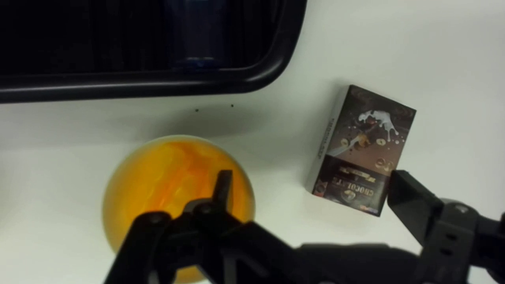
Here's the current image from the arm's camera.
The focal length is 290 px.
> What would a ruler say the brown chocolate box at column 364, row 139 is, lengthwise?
roughly 7.6 cm
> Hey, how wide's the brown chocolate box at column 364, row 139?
roughly 5.2 cm
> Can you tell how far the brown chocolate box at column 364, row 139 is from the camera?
roughly 19.3 cm
